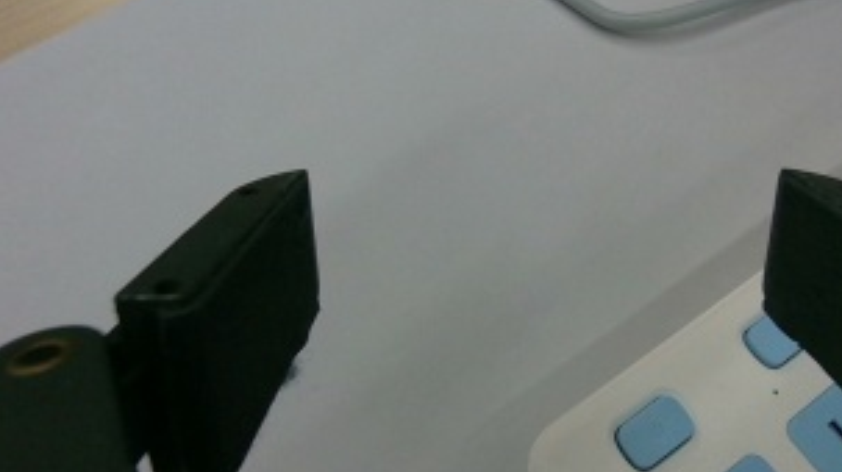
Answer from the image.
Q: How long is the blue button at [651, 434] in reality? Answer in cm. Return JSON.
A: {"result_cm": 1.8}
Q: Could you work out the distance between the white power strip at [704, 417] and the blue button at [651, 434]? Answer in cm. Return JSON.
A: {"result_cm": 1.4}
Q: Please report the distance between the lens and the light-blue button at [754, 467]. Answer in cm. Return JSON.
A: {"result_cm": 14.1}
